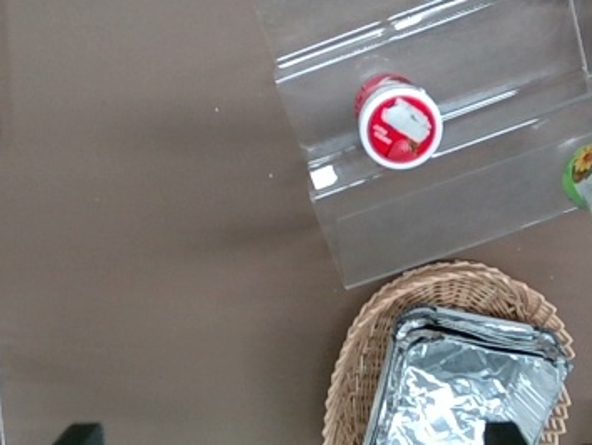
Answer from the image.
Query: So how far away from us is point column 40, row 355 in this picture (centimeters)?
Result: 67.3 centimeters
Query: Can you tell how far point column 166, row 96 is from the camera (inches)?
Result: 23.0 inches
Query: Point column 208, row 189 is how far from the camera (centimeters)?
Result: 61.1 centimeters
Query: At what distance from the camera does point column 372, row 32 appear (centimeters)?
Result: 55.2 centimeters
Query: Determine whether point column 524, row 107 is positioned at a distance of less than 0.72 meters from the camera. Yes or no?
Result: yes
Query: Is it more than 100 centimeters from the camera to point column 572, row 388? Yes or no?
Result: no
